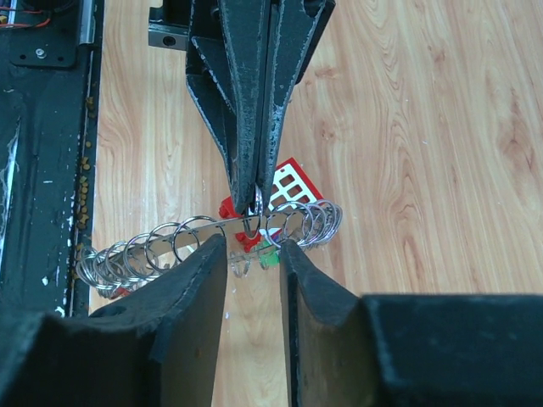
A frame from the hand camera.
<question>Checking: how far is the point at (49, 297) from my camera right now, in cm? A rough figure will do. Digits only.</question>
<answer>36</answer>
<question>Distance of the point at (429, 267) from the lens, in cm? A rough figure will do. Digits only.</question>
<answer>44</answer>
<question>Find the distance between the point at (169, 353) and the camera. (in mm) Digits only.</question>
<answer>64</answer>
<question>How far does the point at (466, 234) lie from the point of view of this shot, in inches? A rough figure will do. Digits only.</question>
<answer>18</answer>
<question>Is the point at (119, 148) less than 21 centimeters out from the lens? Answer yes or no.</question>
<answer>no</answer>
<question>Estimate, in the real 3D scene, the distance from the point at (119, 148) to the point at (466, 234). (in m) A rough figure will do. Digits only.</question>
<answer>0.43</answer>
